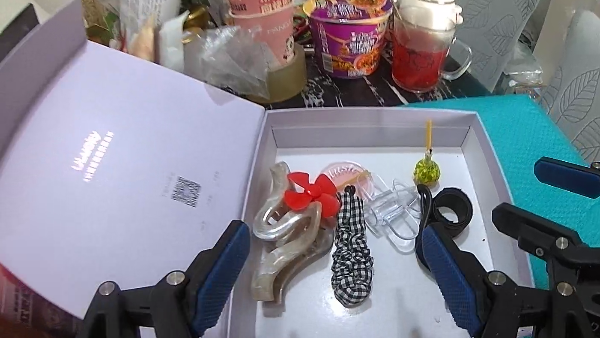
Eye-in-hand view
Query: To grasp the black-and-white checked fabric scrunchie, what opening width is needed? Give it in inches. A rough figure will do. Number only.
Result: 1
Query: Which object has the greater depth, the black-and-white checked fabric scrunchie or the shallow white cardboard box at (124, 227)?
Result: black-and-white checked fabric scrunchie
